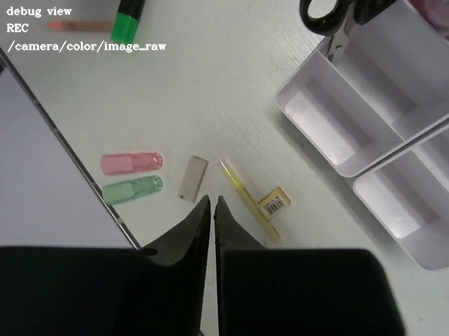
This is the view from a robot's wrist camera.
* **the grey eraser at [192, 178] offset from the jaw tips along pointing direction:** 4.7 inches
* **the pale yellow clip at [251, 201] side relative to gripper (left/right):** right
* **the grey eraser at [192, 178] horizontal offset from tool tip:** 1.3 inches left
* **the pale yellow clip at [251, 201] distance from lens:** 12.4 inches
